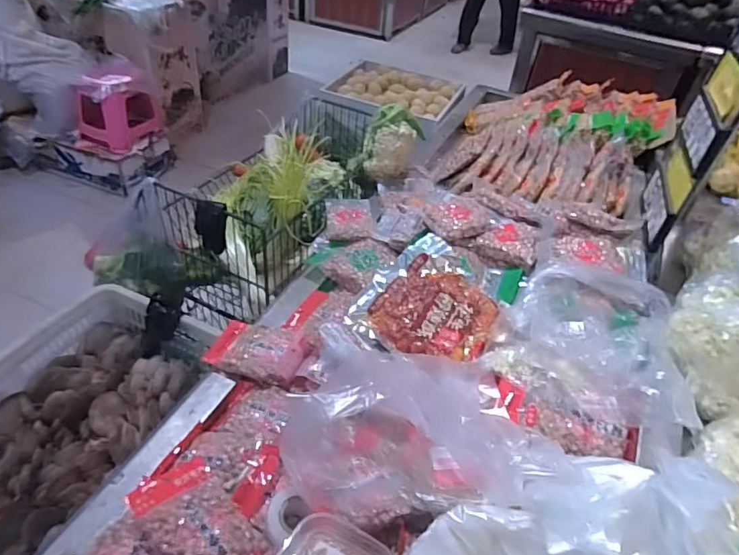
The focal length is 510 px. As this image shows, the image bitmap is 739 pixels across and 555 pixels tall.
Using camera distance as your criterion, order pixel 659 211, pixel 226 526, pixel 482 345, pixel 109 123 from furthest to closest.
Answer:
pixel 109 123 > pixel 659 211 > pixel 482 345 > pixel 226 526

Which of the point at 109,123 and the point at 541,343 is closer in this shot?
the point at 541,343

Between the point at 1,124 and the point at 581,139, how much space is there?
2416 mm

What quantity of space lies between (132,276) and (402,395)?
2.395ft

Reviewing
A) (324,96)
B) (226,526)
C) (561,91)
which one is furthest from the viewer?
(561,91)

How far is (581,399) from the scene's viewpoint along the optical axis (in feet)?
2.18

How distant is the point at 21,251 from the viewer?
6.310 ft

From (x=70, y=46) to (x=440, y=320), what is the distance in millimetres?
2400

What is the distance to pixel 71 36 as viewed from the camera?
2351mm

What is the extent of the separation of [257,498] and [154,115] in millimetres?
2310

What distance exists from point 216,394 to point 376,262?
1.234 feet

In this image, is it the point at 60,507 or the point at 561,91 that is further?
the point at 561,91

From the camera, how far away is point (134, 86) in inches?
91.86

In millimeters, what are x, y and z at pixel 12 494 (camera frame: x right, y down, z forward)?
(-589, 357, 829)

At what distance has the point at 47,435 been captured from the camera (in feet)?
2.92

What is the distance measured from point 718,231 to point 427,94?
1.10 metres

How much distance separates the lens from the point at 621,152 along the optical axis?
125.5 cm

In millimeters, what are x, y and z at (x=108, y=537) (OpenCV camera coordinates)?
(-295, 295, 570)

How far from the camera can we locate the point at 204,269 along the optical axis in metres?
1.13

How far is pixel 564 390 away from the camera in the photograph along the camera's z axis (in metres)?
0.67

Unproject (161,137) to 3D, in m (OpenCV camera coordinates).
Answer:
(-1.030, -0.689, 2.523)

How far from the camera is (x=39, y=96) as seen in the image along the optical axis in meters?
2.30

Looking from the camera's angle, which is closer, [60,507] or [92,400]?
[60,507]
